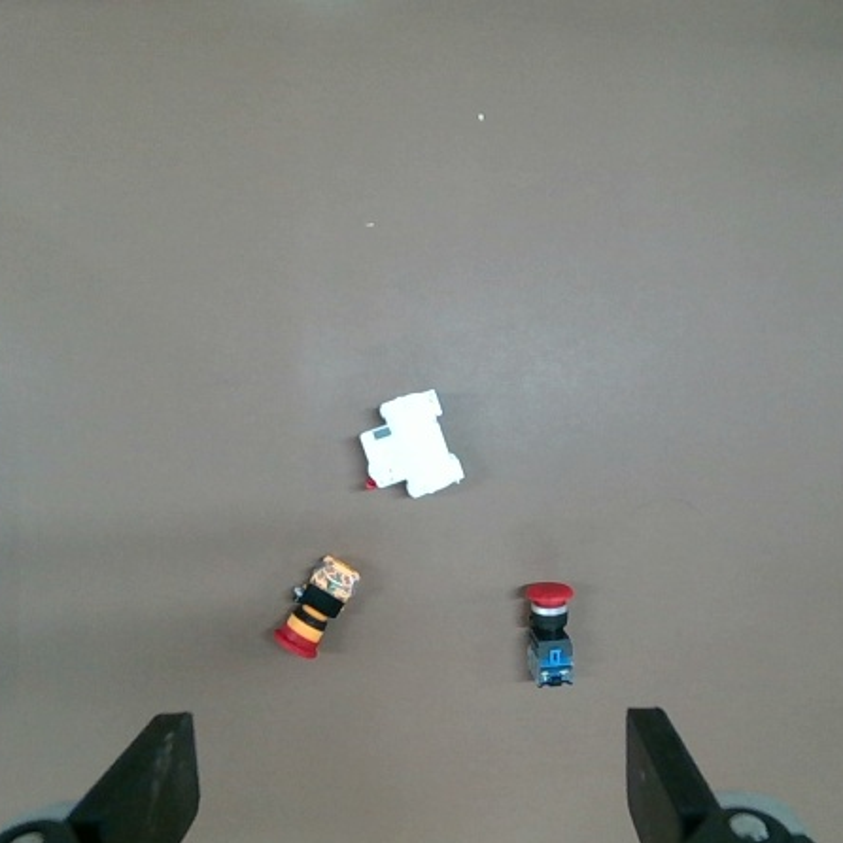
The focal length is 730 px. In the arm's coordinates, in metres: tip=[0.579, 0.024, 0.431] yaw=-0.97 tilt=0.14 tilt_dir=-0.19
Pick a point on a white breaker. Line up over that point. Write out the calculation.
White breaker: at (412, 445)
Where the gripper would land: (390, 520)
Error right in the picture ≈ 0.019 m
Error up in the picture ≈ 0.061 m
Picture right, in the arm's axes = (cos(yaw), sin(yaw)) = (cos(-0.97), sin(-0.97)) = (0.565, -0.825)
Picture up, in the arm's axes = (-sin(yaw), cos(yaw)) = (0.825, 0.565)
Move = error right × picture right + error up × picture up = 0.019 × (0.565, -0.825) + 0.061 × (0.825, 0.565) = (0.061, 0.019) m
Goal = tip + move = (0.579, 0.024) + (0.061, 0.019) = (0.640, 0.043) m
Length of the move = √(0.061² + 0.019²) = 0.064 m
Lined up before moving (within 0.02 m)? 0.064 ≥ 0.02, so no
